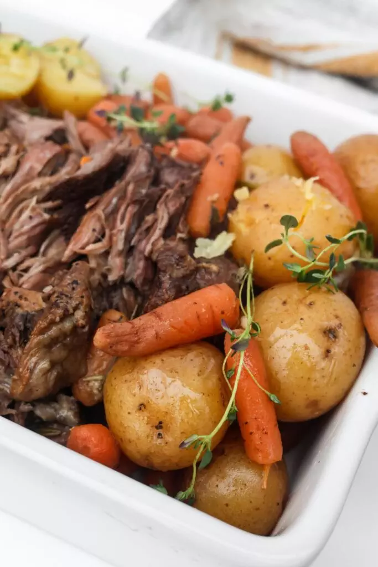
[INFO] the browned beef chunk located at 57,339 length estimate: 5.4 cm.
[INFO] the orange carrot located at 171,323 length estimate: 5.3 cm.
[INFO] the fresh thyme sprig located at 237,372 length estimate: 8.8 cm.
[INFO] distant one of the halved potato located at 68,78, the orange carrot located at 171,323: The halved potato.
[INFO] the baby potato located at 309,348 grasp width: 4.9 cm.
